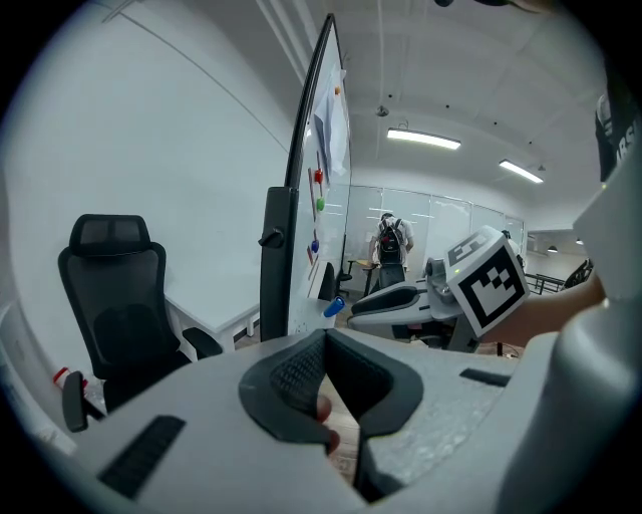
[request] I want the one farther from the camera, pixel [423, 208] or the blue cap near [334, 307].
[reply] Pixel [423, 208] is further.
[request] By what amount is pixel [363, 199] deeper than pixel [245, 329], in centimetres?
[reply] 172.1 centimetres behind.
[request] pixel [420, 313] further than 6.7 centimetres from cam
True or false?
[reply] True
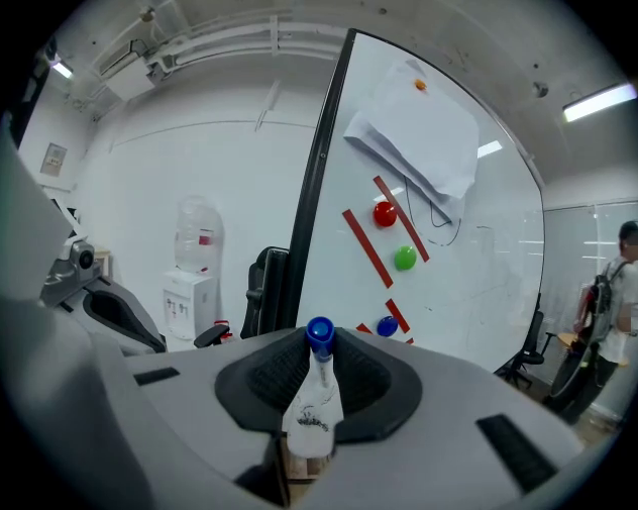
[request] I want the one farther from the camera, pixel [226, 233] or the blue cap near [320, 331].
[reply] Pixel [226, 233] is further.
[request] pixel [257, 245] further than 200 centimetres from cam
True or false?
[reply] False
